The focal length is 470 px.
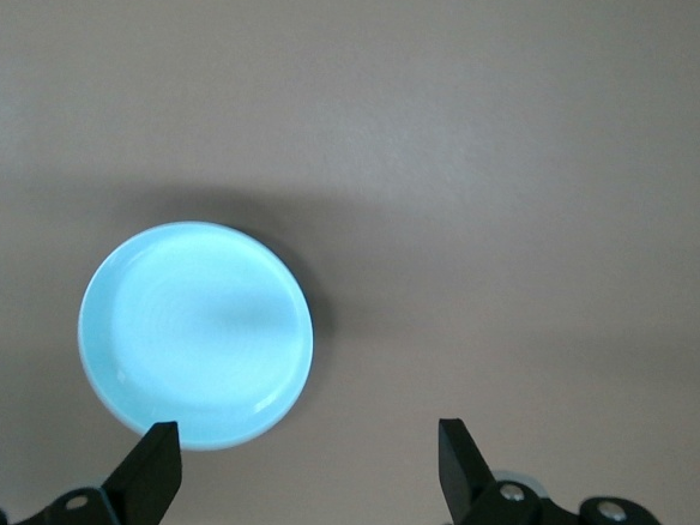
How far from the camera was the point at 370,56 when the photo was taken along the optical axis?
0.352 m

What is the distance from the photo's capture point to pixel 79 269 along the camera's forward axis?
372 mm

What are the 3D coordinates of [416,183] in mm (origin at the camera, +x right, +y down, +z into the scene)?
(52, -62, 368)

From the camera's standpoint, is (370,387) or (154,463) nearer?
(154,463)

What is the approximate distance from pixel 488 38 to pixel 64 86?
1.071 feet

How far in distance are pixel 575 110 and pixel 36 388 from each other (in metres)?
0.499

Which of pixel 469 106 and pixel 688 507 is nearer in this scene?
pixel 469 106

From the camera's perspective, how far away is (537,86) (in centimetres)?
35.9

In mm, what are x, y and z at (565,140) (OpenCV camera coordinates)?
(169, -96, 366)

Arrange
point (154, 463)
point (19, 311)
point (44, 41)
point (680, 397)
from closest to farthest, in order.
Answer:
point (154, 463) → point (44, 41) → point (19, 311) → point (680, 397)

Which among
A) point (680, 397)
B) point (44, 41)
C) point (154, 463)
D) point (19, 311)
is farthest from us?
point (680, 397)

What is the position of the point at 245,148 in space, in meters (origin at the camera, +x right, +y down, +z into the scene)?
(-0.082, -0.089, 0.360)

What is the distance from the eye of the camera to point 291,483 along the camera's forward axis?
408 mm

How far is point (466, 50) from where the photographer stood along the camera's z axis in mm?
353

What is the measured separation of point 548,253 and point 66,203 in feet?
1.280

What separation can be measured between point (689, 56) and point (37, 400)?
0.597 metres

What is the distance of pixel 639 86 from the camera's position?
1.183 feet

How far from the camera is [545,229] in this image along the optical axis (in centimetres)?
37.7

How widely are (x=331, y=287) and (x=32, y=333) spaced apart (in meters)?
0.253

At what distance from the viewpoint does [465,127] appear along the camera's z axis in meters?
0.362

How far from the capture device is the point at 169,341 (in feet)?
1.254

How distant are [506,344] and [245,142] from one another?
0.886 feet

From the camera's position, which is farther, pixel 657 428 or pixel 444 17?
pixel 657 428
